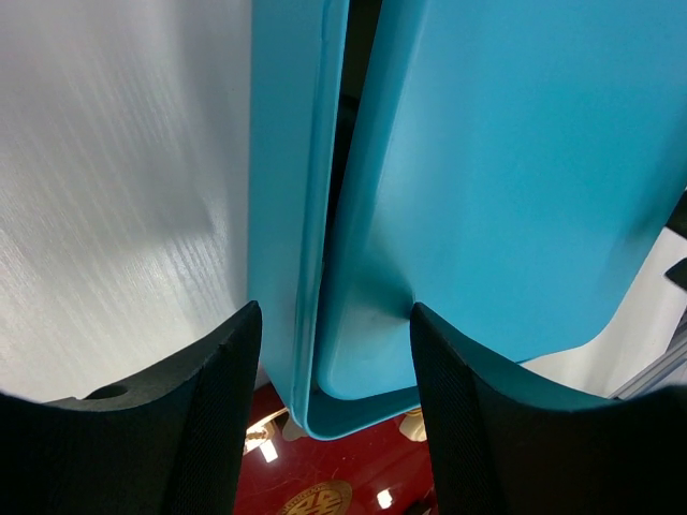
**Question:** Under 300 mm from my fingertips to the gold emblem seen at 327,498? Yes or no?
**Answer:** yes

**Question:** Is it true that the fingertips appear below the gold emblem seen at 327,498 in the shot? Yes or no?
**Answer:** no

